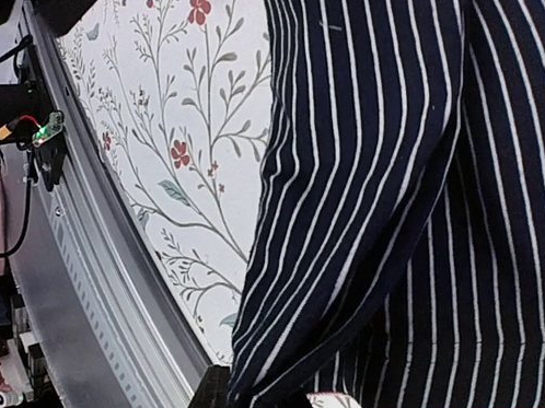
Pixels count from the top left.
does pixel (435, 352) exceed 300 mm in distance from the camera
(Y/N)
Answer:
N
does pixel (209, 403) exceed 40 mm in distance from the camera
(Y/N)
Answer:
Y
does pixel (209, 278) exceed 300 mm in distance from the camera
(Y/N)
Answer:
N
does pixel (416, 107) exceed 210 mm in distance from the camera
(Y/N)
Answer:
N
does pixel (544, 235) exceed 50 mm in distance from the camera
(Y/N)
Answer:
Y
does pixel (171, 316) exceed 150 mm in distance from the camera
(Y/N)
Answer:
Y
